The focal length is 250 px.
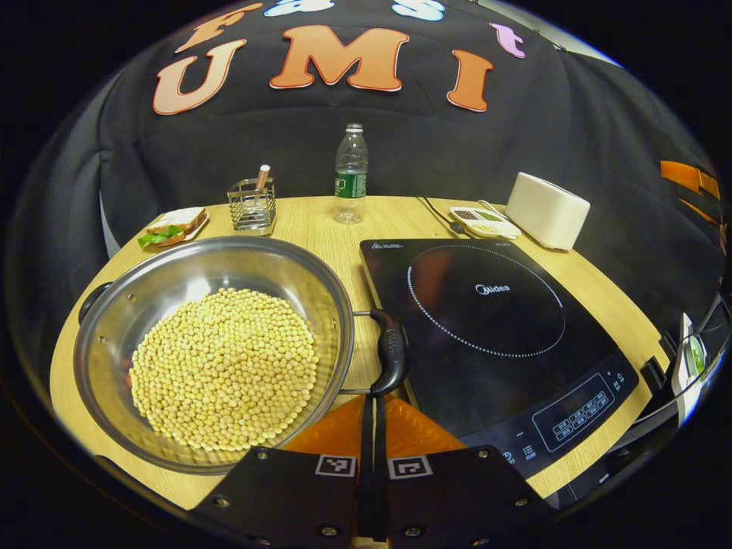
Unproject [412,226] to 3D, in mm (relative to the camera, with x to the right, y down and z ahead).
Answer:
(97, -114, 497)

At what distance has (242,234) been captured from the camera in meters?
0.412

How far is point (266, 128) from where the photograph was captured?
53.5cm

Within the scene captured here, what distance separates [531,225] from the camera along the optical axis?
503 millimetres

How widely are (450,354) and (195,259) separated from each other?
300 millimetres

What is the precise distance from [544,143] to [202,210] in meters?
1.179

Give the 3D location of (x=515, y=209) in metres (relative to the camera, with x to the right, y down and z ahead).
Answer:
(0.415, -0.208, 0.562)

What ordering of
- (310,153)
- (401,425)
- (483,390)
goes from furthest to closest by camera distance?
(310,153) → (483,390) → (401,425)

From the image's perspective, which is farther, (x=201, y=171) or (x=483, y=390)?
(x=201, y=171)

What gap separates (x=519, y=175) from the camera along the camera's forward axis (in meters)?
0.527

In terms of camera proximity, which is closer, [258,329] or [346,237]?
[258,329]

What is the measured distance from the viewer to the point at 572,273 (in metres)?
0.394

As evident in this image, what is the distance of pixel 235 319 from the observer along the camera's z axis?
23.0 cm

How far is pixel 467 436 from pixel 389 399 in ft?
0.215

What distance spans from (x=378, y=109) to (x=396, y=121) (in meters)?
0.069

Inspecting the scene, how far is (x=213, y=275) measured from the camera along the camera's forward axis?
26.1 centimetres

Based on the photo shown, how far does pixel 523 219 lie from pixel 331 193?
0.567m

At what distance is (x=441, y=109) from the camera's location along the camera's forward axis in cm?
56.3

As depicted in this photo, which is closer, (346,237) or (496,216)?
(346,237)

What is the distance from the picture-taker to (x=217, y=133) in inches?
19.79

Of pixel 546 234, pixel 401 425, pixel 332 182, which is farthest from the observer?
pixel 332 182

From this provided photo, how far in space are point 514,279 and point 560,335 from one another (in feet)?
0.351

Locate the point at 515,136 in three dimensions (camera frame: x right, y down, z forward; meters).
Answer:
(0.544, -0.583, 0.629)
